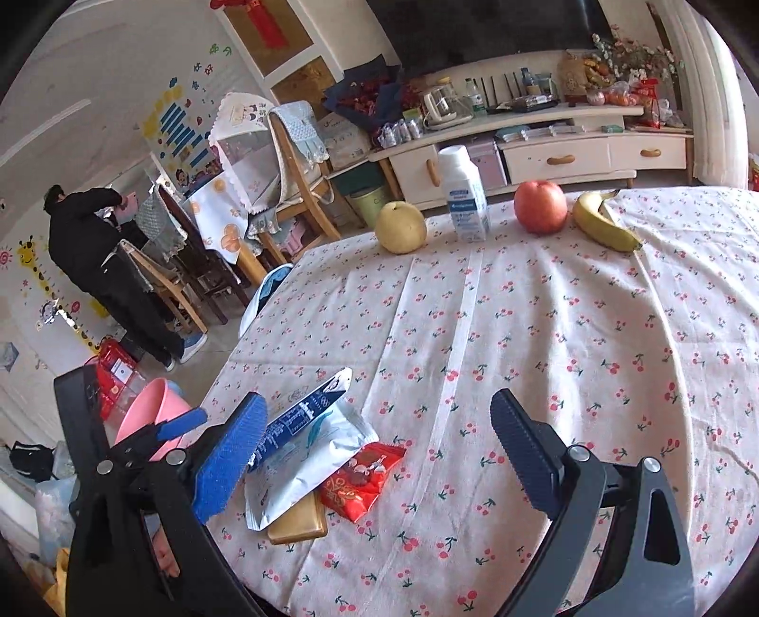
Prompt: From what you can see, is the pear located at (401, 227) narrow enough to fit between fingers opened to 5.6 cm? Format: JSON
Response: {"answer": false}

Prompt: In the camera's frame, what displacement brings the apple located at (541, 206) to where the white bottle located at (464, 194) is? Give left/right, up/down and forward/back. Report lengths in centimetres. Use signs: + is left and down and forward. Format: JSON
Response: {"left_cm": 9.6, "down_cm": -1.9, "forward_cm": 3.6}

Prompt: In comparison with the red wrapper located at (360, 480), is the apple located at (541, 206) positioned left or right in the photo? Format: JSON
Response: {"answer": "right"}

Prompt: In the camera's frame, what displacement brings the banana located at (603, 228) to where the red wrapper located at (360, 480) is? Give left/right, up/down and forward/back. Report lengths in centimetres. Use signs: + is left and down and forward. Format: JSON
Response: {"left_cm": 28.4, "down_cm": 23.1, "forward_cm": -6.9}

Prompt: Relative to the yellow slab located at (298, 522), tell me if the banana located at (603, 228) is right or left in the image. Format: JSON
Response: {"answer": "right"}

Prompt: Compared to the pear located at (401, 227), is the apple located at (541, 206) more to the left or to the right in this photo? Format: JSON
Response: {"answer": "right"}

